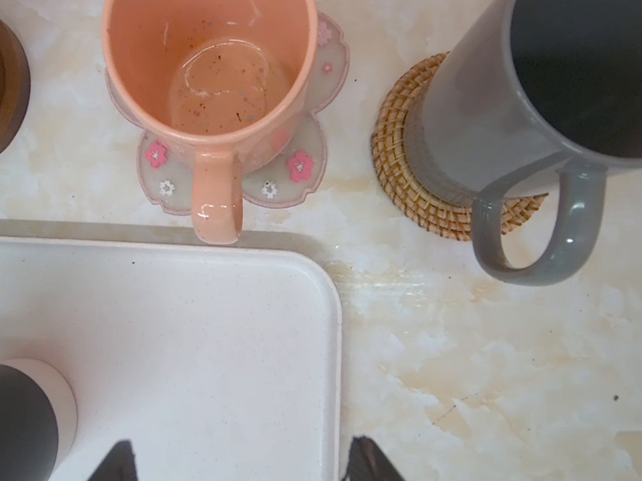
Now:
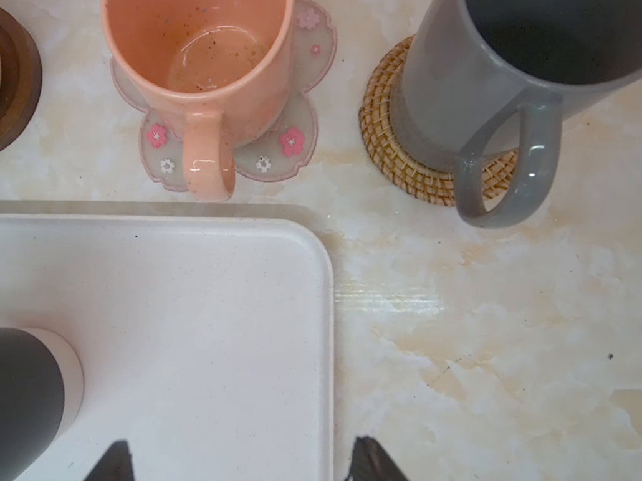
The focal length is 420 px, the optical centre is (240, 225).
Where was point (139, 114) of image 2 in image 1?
[136, 130]
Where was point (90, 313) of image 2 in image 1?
[83, 342]
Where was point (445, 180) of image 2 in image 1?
[459, 214]
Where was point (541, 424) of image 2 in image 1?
[545, 464]
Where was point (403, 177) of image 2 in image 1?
[415, 209]
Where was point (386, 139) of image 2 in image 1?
[399, 168]
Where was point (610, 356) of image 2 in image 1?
[615, 397]
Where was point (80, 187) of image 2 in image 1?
[72, 207]
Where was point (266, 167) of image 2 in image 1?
[272, 193]
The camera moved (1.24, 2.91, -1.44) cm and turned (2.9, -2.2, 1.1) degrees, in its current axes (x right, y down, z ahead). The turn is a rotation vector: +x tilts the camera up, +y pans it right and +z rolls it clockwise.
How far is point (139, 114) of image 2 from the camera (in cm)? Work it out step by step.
Same point in image 1: (136, 130)
Lens distortion: small, but non-square pixels can throw off triangulation
Estimated depth ≈ 28.9 cm
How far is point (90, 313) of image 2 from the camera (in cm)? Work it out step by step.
Same point in image 1: (83, 342)
Lens distortion: small, but non-square pixels can throw off triangulation
Estimated depth ≈ 27.1 cm
